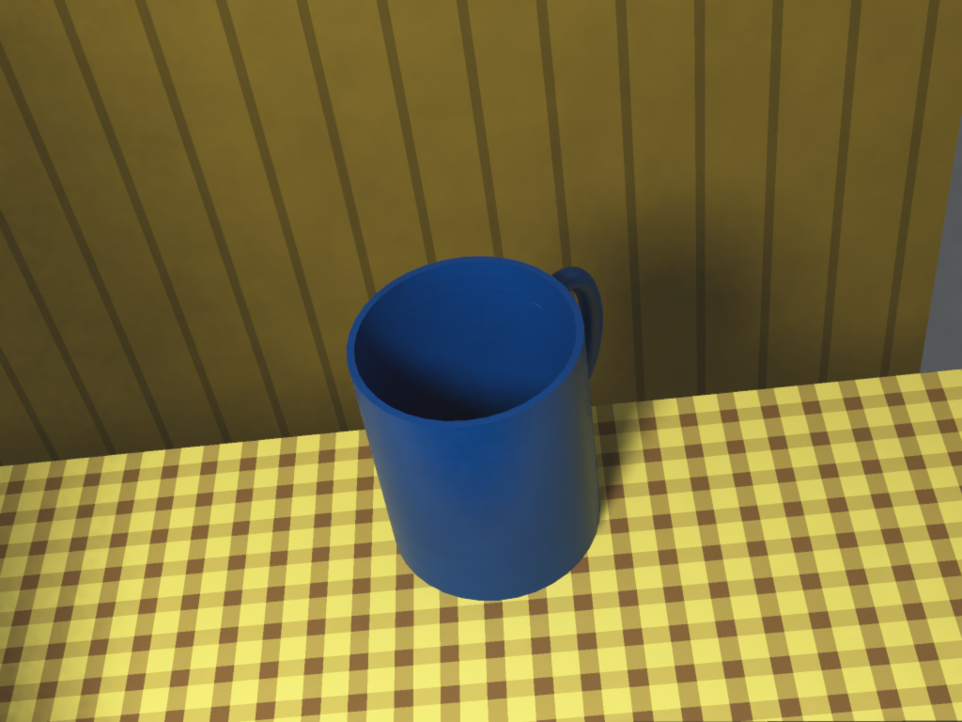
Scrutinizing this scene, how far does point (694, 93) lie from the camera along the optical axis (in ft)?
2.97

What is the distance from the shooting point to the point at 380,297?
54.8 cm

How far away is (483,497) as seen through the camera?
525 millimetres

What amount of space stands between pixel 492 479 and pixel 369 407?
5.3 cm

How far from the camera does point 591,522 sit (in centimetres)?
58.0

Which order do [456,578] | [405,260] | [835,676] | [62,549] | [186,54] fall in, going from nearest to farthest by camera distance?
1. [835,676]
2. [456,578]
3. [62,549]
4. [186,54]
5. [405,260]

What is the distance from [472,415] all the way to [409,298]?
0.08m

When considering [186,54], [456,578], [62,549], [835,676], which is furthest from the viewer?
[186,54]

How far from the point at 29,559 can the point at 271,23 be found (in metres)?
0.39

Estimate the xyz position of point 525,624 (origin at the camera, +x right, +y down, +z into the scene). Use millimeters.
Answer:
(18, 108, 564)

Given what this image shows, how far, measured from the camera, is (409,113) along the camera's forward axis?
0.91m

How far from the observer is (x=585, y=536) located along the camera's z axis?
0.58 meters

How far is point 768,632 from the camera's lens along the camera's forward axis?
0.55 meters

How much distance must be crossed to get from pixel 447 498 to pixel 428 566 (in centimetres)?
5.5

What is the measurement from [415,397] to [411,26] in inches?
13.76

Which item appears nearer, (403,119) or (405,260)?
(403,119)

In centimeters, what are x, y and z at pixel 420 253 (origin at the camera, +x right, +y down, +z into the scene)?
(-4.4, -7.8, 99.9)

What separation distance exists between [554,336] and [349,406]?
22.38 inches

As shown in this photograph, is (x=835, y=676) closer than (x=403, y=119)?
Yes

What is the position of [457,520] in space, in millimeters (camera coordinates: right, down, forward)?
(-9, 62, 536)

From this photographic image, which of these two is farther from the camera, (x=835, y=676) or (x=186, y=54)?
(x=186, y=54)

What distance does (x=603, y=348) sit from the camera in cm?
107.5

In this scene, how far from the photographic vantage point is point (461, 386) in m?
0.61
